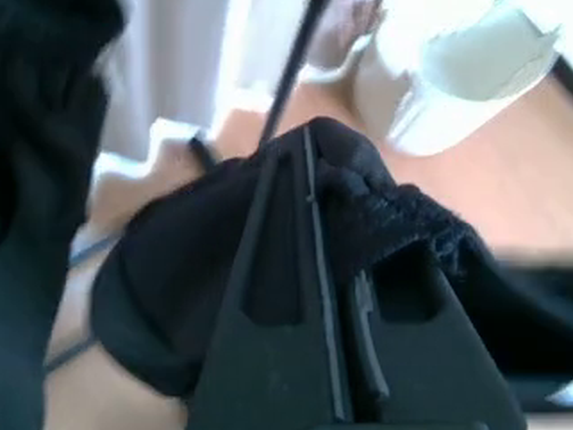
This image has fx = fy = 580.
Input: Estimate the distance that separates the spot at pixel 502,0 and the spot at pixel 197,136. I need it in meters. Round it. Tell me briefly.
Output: They're about 0.8 m apart.
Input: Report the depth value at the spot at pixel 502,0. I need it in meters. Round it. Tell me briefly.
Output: Its depth is about 1.4 m.
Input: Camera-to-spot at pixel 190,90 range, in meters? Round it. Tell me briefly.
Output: It's roughly 1.2 m from the lens.
